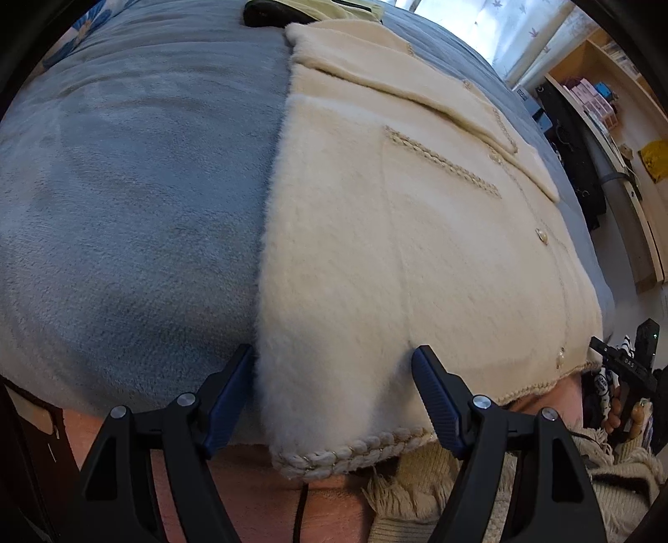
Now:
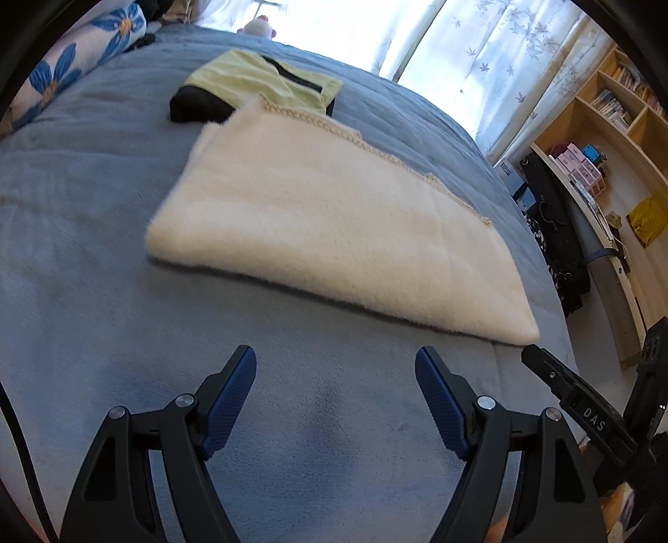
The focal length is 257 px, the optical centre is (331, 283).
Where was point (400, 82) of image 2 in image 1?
[417, 13]
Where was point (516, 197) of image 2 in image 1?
[533, 120]
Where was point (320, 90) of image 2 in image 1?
[369, 10]
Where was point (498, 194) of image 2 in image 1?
[519, 109]
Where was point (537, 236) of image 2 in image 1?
[557, 155]
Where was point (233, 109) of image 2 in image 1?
[308, 16]
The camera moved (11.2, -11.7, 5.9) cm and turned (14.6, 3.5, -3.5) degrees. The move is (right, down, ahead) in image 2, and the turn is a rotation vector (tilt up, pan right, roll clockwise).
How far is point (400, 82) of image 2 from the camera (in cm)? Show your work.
Same point in image 1: (417, 13)
Lens distortion: too large to triangulate
Depth ≈ 95.1 cm
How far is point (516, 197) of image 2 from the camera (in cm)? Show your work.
Same point in image 1: (533, 120)
Lens distortion: too large to triangulate
Depth ≈ 105.7 cm
